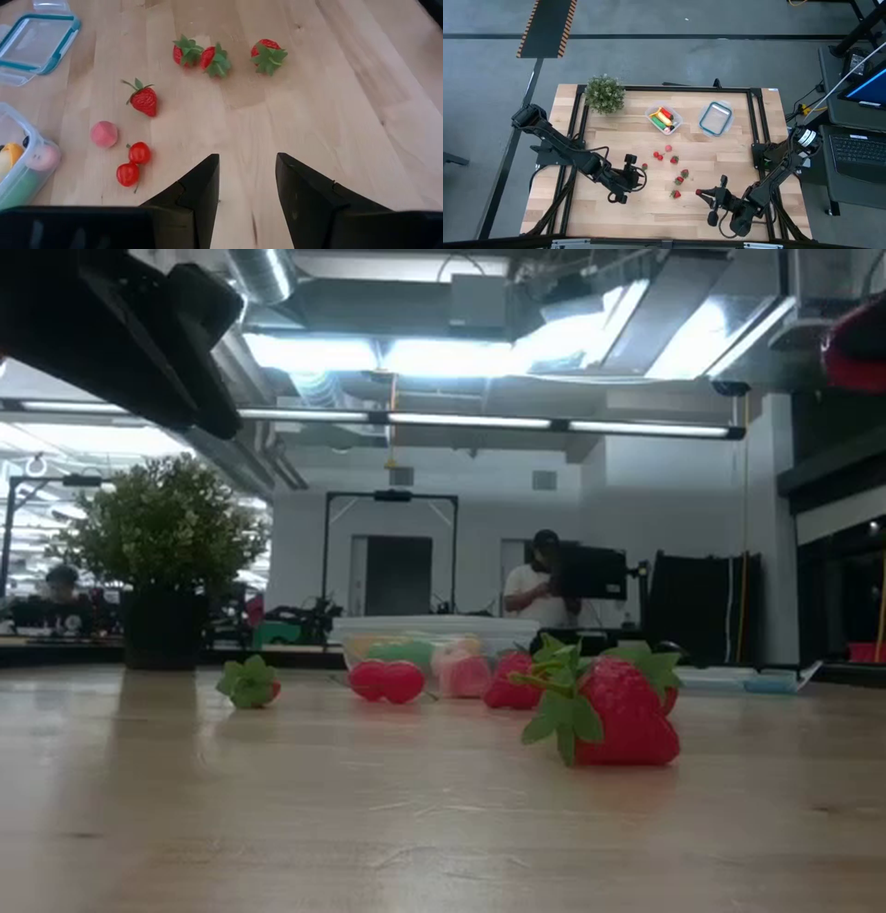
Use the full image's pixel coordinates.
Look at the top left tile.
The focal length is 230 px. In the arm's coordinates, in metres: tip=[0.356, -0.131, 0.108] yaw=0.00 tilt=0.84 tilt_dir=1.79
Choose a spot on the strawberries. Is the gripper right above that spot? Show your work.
Strawberries: at (208, 56)
Going straight down, the gripper lands at: (263, 200)
Error right in the picture ≈ -0.047 m
Error up in the picture ≈ 0.153 m
Picture right, in the arm's axes = (cos(yaw), sin(yaw)) = (cos(0.00), sin(0.00)) = (1.000, 0.000)
Picture up, in the arm's axes = (-sin(yaw), cos(yaw)) = (0.000, 1.000)
Move = error right × picture right + error up × picture up = -0.047 × (1.000, 0.000) + 0.153 × (0.000, 1.000) = (-0.047, 0.153) m
Goal = tip + move = (0.356, -0.131) + (-0.047, 0.153) = (0.309, 0.022) m
Distance to move = √((-0.047)² + 0.153²) = 0.160 m
Lined up (within 0.02 m)? 0.160 ≥ 0.02, so no
